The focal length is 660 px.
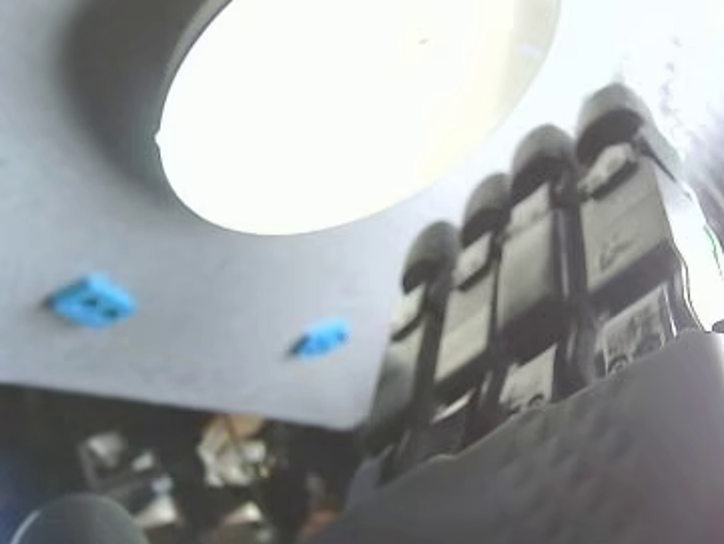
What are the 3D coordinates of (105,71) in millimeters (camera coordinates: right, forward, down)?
(-92, 259, -71)

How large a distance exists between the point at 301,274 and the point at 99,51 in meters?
0.24

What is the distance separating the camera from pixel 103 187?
312 mm

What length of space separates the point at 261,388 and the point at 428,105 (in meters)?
0.36

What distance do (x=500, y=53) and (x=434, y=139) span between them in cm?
6.3

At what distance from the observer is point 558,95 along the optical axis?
41.4 cm

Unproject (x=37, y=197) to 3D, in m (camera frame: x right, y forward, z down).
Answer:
(-0.136, 0.299, -0.030)

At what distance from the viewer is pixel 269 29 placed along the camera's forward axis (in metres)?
0.28

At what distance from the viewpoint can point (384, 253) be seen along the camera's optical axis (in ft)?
1.63

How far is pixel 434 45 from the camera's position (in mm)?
325

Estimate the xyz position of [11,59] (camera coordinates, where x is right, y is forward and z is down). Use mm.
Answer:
(-115, 239, -69)

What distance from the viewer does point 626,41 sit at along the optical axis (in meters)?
0.40

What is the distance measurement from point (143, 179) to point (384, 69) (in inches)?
4.80

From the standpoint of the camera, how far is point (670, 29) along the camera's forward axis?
16.03 inches

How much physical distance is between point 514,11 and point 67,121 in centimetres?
20.5

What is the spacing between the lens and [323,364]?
2.166 feet

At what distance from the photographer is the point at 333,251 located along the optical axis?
46.1 cm

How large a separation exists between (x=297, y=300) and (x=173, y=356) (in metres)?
0.10
